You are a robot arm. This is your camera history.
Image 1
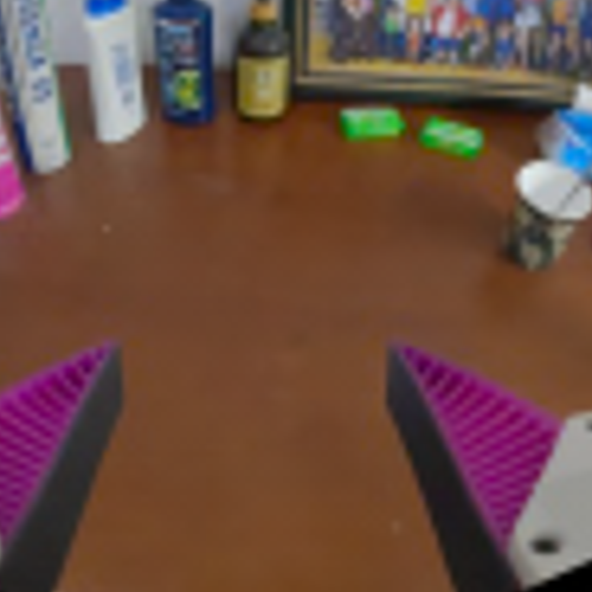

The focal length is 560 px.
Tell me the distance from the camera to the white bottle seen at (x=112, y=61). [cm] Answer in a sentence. The depth of the white bottle seen at (x=112, y=61) is 62.3 cm.
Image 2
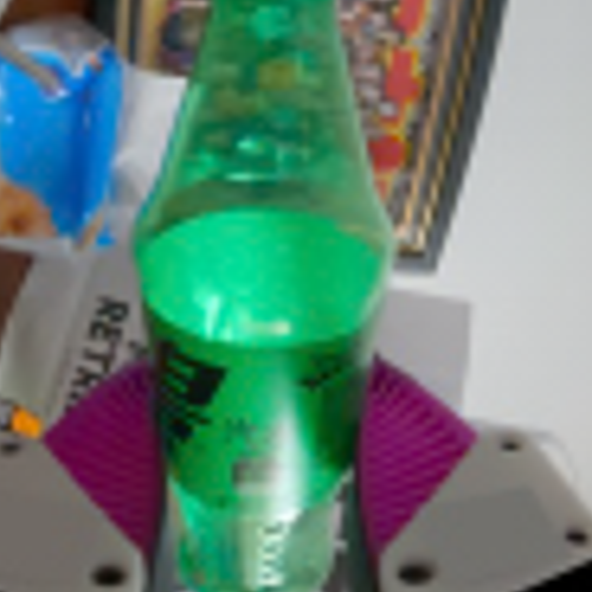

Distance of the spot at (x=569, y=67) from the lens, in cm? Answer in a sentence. Looking through the camera, the spot at (x=569, y=67) is about 49.3 cm away.
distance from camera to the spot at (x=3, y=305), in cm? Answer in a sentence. From where the picture was taken, the spot at (x=3, y=305) is about 38.8 cm away.
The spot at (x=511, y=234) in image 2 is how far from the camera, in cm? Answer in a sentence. The camera is separated from the spot at (x=511, y=234) in image 2 by 61.2 cm.
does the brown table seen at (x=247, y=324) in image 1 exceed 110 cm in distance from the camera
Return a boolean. False
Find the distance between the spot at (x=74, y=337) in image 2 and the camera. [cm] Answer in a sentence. The depth at the spot at (x=74, y=337) in image 2 is 40.3 cm.
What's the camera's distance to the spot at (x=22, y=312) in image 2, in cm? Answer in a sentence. The spot at (x=22, y=312) in image 2 lies at roughly 40.4 cm from the camera.
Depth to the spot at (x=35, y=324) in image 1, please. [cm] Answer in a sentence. Along the camera's viewing axis, the spot at (x=35, y=324) in image 1 is 52.5 cm out.
